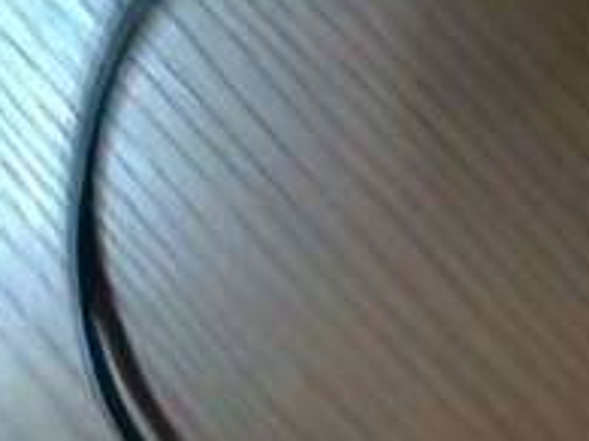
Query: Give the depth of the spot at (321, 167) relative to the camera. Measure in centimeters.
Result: It's 17.4 centimeters away.
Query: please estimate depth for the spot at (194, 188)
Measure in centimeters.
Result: The camera is 18.1 centimeters from the spot at (194, 188).
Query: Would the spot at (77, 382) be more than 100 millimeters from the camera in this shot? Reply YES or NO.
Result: YES
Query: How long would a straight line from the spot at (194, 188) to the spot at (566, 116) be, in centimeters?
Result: Straight line: 6.4 centimeters.
